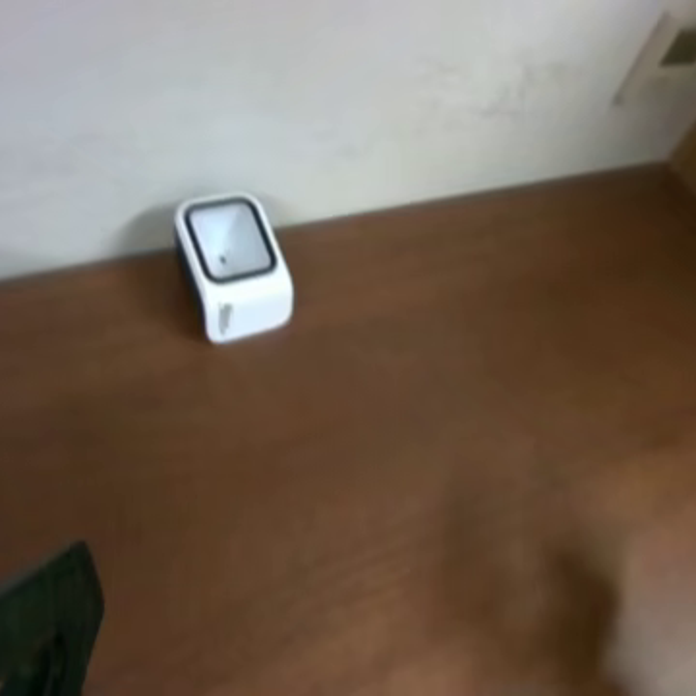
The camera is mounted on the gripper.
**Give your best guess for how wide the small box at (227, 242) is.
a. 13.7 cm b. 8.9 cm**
b.

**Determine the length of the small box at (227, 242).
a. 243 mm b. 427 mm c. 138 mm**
c.

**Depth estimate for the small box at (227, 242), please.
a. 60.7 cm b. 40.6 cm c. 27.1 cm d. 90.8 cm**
a.

